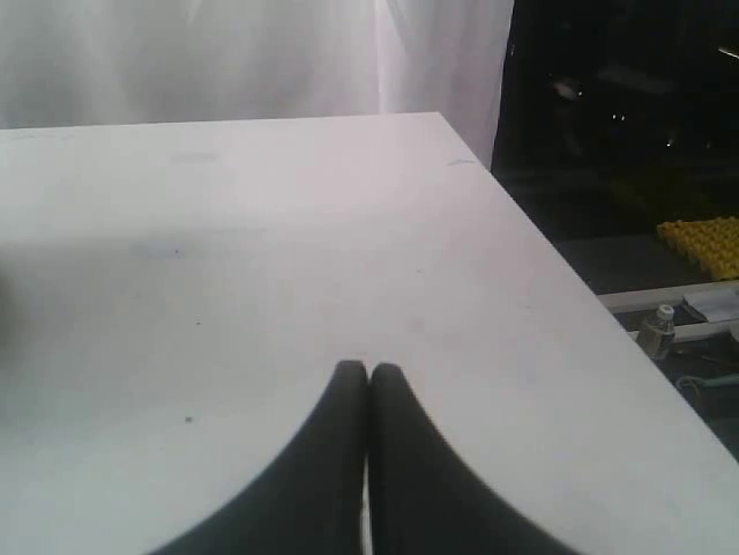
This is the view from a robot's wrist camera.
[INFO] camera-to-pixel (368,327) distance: 40 cm.
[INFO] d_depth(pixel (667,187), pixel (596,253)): 37 cm.
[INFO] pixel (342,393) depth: 10 cm.
